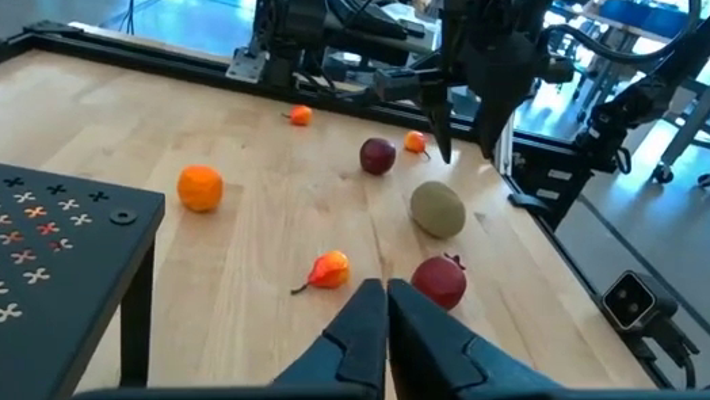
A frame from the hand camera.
Please compare point (503, 118) and point (403, 338) and say which is nearer to the camera.
Answer: Point (403, 338)
I want to know how far point (572, 98) is from the camera.
Answer: 481.9 centimetres
How far does the camera sit from point (442, 396)?
Answer: 6.3 centimetres
If I drew a straight line from point (403, 338) to point (42, 254), how long would it be?
Answer: 12.8 centimetres
Could you estimate how far point (354, 157) is from the camera?
Answer: 60.5 centimetres
Would you say point (109, 346) is behind point (42, 254), depth-wise, from the camera's view? Return a boolean.
Answer: True
what's the real distance point (572, 98) to point (109, 346)
Answer: 532.6 centimetres
